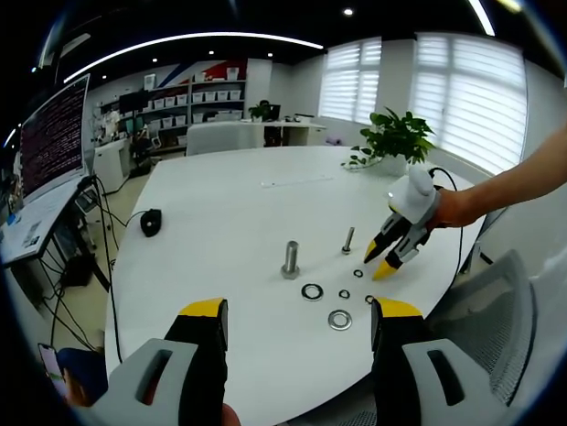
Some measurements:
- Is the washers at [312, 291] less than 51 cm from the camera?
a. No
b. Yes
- b
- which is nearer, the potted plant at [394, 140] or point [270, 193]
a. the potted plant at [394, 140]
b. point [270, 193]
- b
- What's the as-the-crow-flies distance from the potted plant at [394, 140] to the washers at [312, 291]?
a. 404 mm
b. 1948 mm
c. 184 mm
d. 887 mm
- d
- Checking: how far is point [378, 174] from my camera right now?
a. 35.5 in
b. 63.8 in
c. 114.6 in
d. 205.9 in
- a
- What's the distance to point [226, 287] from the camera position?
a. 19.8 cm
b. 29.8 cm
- b
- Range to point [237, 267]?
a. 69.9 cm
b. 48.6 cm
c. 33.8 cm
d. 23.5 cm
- c
